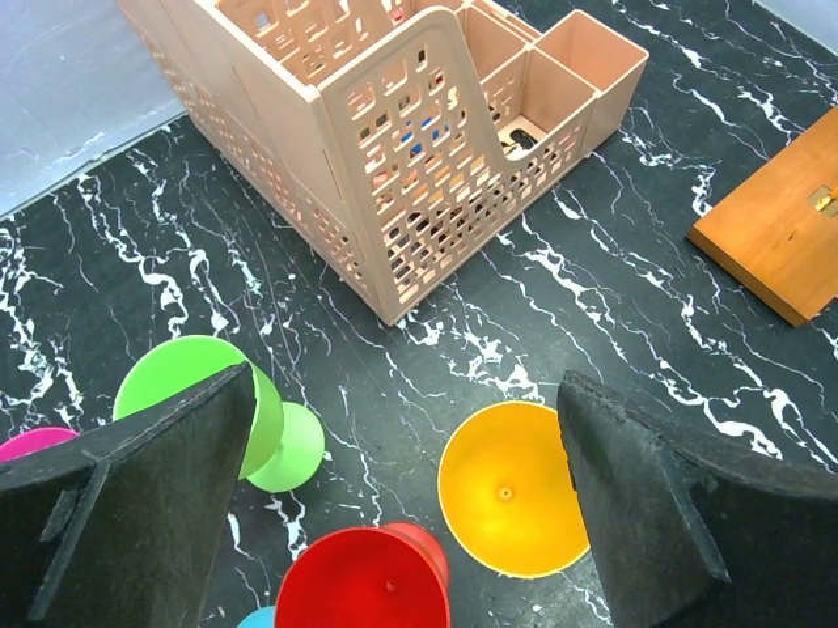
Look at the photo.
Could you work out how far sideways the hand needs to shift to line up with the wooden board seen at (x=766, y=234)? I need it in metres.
0.310 m to the right
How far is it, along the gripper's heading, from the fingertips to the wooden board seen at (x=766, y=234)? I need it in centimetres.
26.0 cm
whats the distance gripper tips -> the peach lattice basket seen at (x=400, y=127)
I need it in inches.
6.6 in
